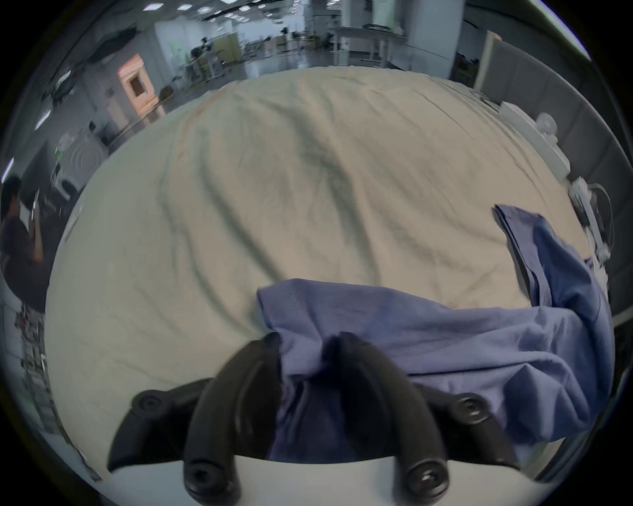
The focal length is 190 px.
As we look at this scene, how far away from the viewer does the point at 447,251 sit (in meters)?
0.124

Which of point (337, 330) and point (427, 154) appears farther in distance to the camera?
point (427, 154)

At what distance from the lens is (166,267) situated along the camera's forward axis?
5.20 inches

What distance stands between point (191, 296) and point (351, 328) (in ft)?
0.390

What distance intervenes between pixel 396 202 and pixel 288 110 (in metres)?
0.231

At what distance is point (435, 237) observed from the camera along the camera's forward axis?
0.130 m

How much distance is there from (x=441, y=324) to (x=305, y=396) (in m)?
0.096

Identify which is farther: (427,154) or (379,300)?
(427,154)

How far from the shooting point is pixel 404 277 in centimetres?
11.8

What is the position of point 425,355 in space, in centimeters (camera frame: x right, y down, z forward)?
(7.0, 6.5, 9.5)

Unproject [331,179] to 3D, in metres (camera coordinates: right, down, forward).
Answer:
(0.014, -0.067, 0.158)

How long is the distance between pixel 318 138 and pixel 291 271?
0.160m

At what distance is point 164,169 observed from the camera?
0.204m

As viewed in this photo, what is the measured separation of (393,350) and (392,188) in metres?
0.130

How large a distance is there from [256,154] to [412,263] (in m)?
0.191

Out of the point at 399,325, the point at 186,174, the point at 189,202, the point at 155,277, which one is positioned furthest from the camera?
the point at 186,174

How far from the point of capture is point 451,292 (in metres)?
0.111

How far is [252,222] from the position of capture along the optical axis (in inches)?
5.64

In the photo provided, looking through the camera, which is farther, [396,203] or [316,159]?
[316,159]

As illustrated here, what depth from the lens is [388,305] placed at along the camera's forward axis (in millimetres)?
105

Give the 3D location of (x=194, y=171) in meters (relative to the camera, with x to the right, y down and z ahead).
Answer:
(-0.150, -0.102, 0.185)

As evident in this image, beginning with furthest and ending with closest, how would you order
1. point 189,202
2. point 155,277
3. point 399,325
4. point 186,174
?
1. point 186,174
2. point 189,202
3. point 155,277
4. point 399,325

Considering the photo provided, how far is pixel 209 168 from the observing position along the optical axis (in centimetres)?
18.3
